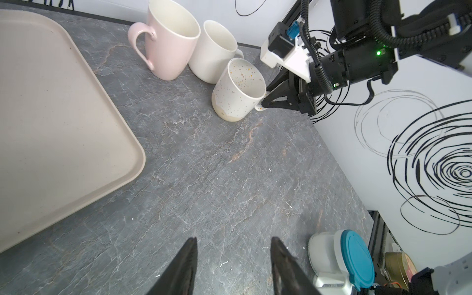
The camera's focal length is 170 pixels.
What's the 3D distance the white mug at [235, 92] to the beige tray at [72, 153] (inches)? Format: JSON
=> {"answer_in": 9.8}
Please, the length of the white mug at [235, 92] (inches)? Format: JSON
=> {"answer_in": 4.7}
Would the white mug at [235, 92] go between two walls 6 inches apart? Format: JSON
=> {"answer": true}
